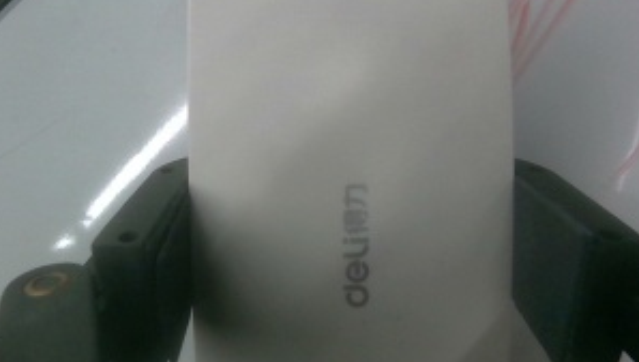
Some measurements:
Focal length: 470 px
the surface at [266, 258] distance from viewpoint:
89 mm
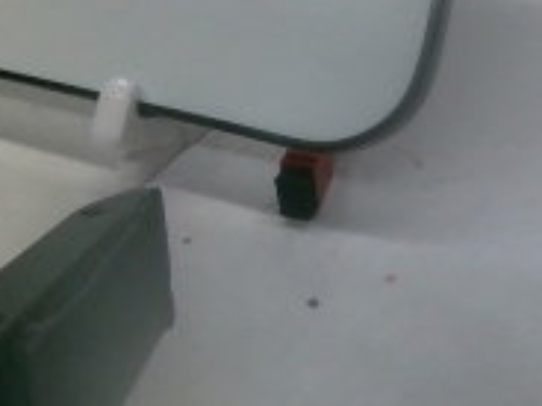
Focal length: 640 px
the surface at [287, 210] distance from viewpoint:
196 mm
